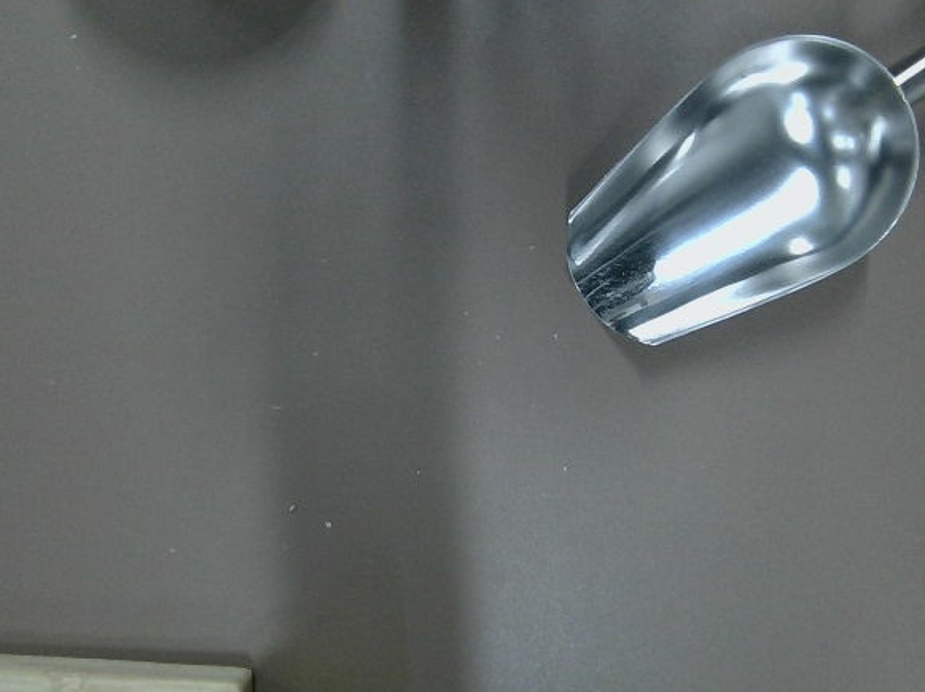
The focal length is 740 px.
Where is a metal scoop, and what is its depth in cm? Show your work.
Location: (776, 174)
Edges: (725, 64), (879, 240)
Apparent size = sqrt((879 - 725)**2 + (240 - 64)**2) = 234 px
Physical size ~ 9.8 cm
Depth = focal length * physical size / apparent size = 740 * 9.8 / 234 = 31.0 cm
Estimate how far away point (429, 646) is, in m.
0.365
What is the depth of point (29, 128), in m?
0.354
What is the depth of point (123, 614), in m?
0.370
